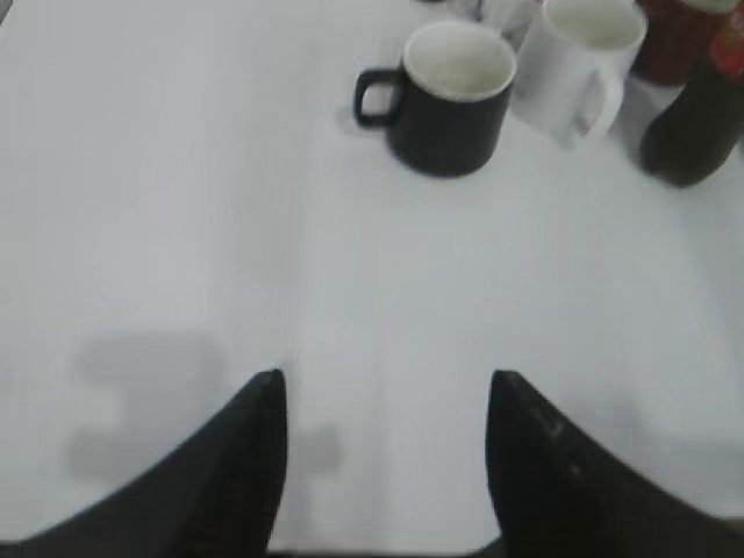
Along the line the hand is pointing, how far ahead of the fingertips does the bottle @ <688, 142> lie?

32.3 cm.

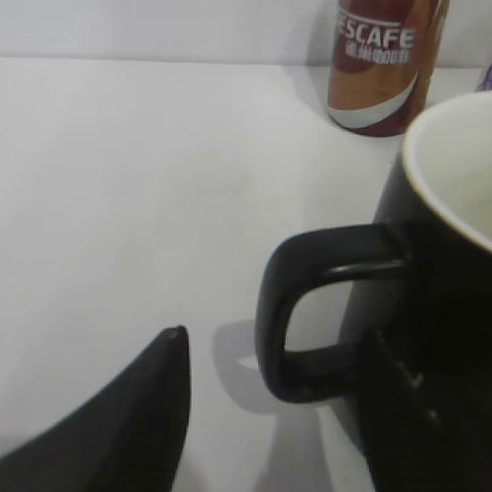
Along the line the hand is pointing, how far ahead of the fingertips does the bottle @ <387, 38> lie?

17.2 cm.

